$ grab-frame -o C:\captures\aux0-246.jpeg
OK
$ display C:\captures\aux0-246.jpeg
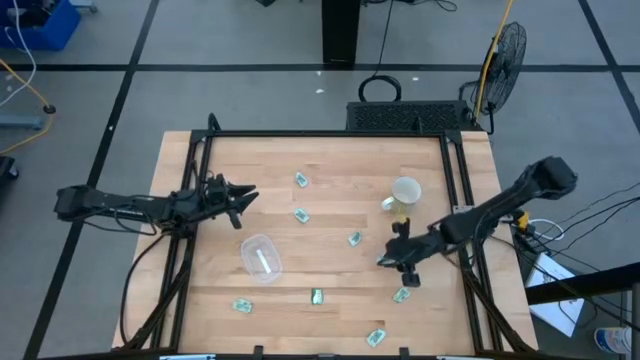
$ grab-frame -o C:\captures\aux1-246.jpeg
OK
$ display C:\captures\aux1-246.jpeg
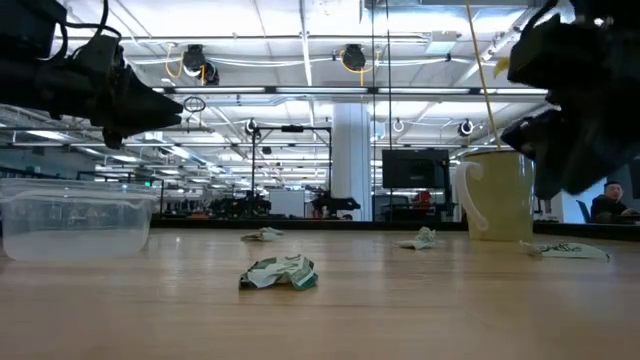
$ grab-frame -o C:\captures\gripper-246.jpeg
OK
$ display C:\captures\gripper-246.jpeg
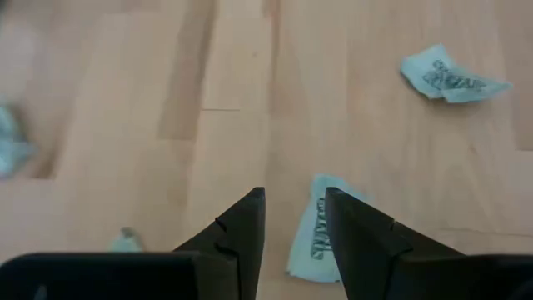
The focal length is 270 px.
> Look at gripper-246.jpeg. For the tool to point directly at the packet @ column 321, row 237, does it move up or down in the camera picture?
down
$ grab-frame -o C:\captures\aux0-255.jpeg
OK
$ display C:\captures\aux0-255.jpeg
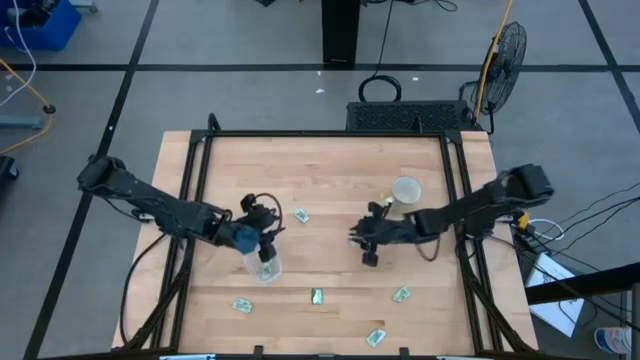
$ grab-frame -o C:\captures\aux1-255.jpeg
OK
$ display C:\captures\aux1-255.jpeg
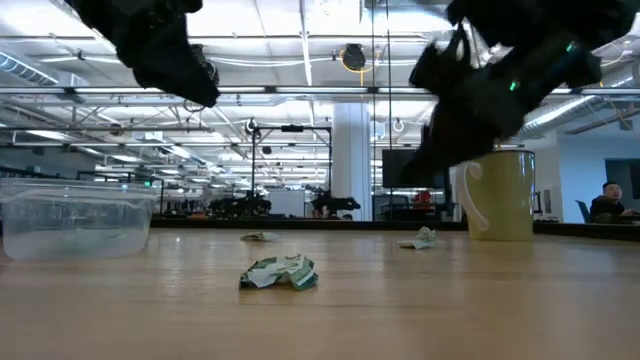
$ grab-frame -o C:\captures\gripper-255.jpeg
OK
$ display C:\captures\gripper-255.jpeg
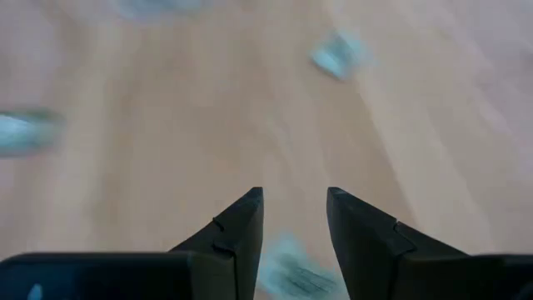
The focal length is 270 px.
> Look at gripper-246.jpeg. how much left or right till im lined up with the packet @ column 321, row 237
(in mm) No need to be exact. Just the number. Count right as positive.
17
